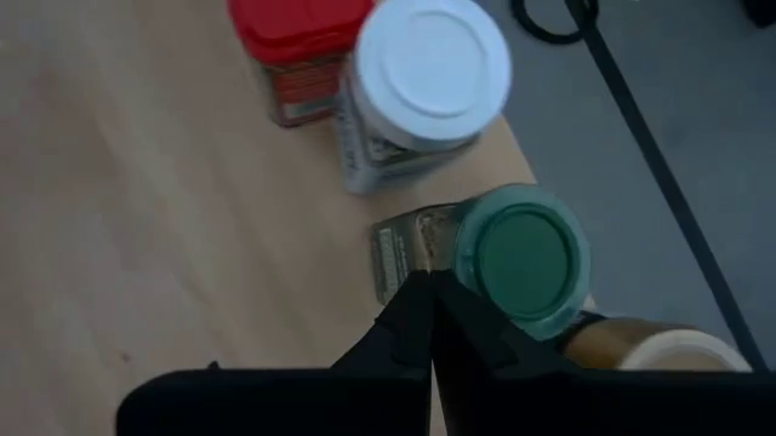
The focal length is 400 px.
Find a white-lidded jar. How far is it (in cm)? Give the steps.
Pixel: (429, 68)
Edges: (355, 51), (505, 98)
Apparent size = √((505 - 355)² + (98 - 51)²) = 157 px
Real size ≈ 4.5 cm
Distance from the camera = focal length · real size / apparent size = 400 · 4.5 / 157 = 11.5 cm
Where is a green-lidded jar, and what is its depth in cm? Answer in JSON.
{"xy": [505, 236], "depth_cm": 10.9}
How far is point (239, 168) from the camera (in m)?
0.200
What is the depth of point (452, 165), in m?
0.220
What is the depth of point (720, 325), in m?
1.344
